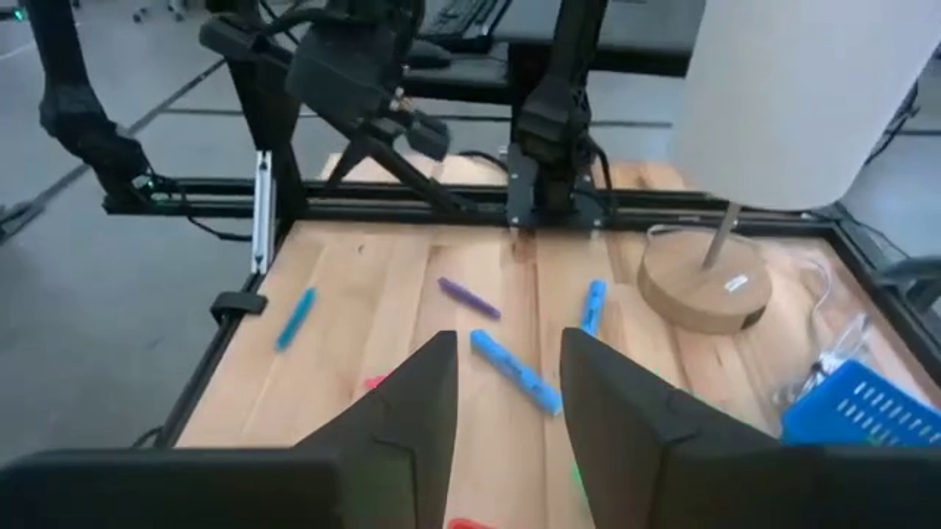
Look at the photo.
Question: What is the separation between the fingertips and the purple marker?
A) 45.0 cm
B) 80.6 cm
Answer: A) 45.0 cm

